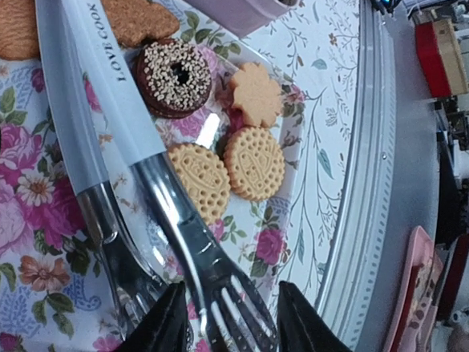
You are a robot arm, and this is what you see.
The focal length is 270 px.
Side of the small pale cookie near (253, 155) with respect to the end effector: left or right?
right

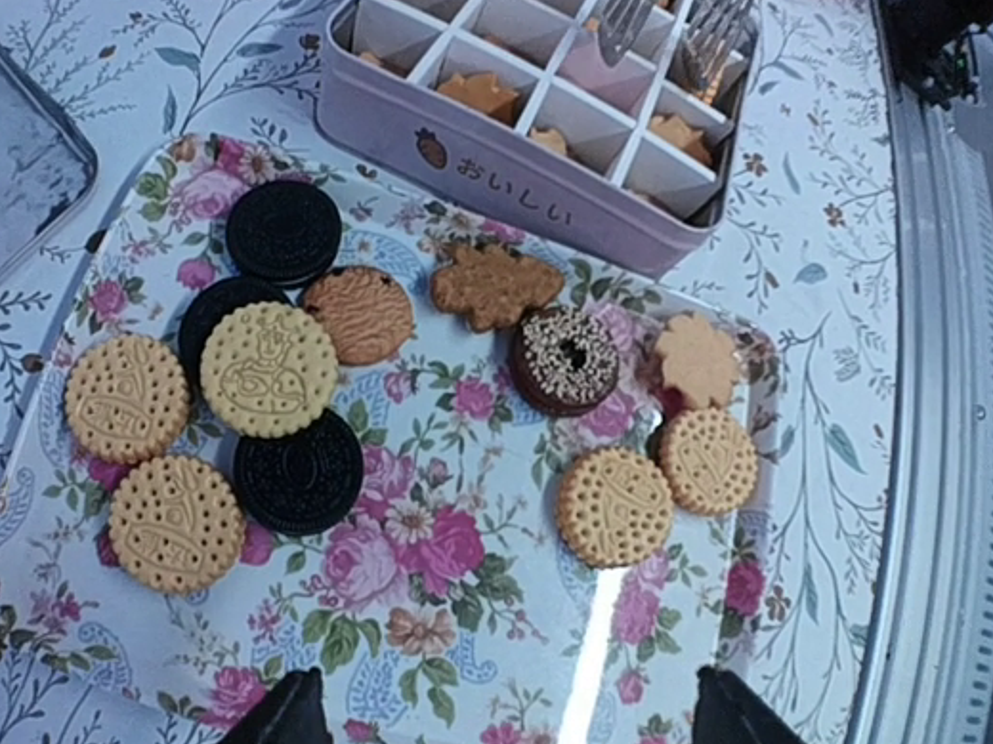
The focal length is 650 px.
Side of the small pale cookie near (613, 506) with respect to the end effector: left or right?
right

